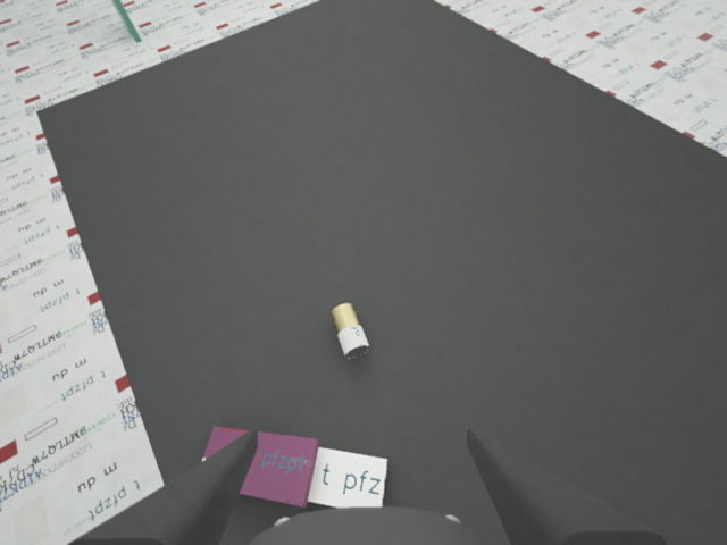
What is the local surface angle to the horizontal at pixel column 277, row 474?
approximately 19 degrees
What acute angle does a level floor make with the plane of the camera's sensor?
approximately 32 degrees
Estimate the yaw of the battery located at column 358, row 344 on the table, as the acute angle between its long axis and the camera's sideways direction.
approximately 70 degrees
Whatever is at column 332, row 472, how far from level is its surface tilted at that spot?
approximately 0 degrees
